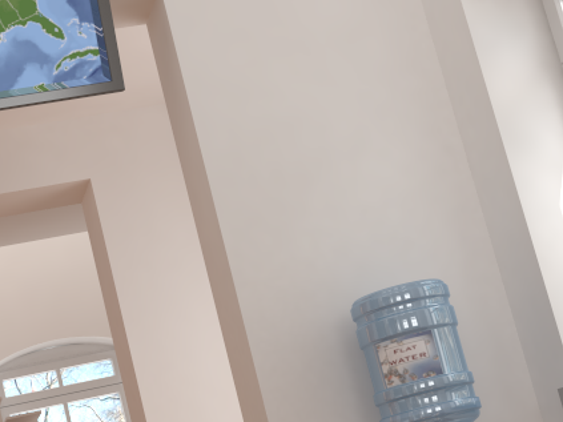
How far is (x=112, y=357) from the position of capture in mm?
11265

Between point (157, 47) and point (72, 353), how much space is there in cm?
650

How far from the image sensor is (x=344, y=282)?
4.83 meters

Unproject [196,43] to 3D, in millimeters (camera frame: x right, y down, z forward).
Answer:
(-356, -692, 4970)

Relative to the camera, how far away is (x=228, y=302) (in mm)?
4825

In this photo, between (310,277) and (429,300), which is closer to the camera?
(429,300)

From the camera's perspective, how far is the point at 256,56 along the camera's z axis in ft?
16.5

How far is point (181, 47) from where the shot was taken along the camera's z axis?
495 cm

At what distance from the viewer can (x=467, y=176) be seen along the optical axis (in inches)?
202

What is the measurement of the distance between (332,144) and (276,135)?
240mm

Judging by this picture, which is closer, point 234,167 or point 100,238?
point 234,167

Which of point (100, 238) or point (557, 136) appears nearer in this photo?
point (557, 136)

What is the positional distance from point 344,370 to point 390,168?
89 cm

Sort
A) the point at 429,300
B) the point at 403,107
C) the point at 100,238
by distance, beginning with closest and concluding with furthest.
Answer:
the point at 429,300
the point at 403,107
the point at 100,238

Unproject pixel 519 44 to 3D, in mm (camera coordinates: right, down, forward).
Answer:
(948, -662, 5013)

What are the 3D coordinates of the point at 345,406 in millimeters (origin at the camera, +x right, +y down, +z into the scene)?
(253, 772, 4676)

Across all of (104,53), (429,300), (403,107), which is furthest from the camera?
(403,107)

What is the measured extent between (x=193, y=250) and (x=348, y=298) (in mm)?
2606

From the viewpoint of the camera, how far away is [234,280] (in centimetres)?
471

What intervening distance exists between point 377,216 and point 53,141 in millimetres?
2945

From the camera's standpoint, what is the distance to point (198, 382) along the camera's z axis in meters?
7.05

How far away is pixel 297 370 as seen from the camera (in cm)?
466

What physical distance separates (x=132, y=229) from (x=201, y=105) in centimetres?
246
